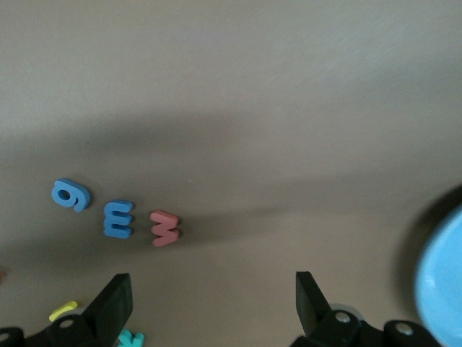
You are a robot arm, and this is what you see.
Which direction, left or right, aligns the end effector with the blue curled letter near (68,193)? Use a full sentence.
Relative to my fingers, the blue curled letter near (68,193) is on my left.
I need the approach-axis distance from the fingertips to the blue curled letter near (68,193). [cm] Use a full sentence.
Measured along the approach axis, the fingertips are short of the blue curled letter near (68,193) by 11.4 centimetres.
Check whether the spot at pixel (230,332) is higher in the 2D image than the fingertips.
No.
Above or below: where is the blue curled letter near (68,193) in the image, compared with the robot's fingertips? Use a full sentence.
In the image, the blue curled letter near (68,193) is above the robot's fingertips.
